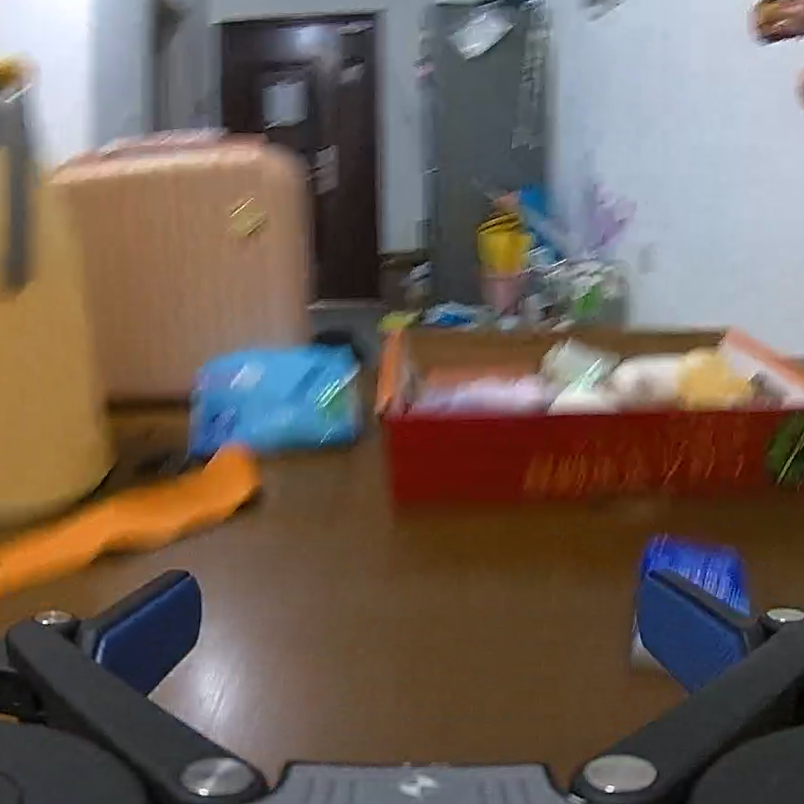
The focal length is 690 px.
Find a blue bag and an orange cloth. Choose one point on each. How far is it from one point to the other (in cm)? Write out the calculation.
Blue bag: pixel (276, 394), depth ≈ 52.8 cm
Orange cloth: pixel (102, 534), depth ≈ 39.7 cm
Gap across the image ≈ 12.6 cm
Depth gap = 52.8 − 39.7 = 13.1 cm
Total distance = √(gap across the image² + depth gap²) = √(12.6² + 13.1²) = 18.2 cm
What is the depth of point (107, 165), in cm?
56.4
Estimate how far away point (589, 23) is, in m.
2.28
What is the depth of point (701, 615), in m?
0.11
